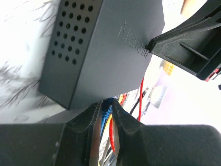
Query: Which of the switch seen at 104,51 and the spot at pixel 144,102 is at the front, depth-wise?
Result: the switch seen at 104,51
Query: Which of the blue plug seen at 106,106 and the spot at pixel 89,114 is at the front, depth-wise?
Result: the spot at pixel 89,114
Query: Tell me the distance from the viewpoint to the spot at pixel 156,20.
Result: roughly 0.147 meters
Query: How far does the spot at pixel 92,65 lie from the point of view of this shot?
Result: roughly 0.069 meters
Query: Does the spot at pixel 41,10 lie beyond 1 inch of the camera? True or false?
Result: true
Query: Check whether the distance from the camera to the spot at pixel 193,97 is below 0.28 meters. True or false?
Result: false
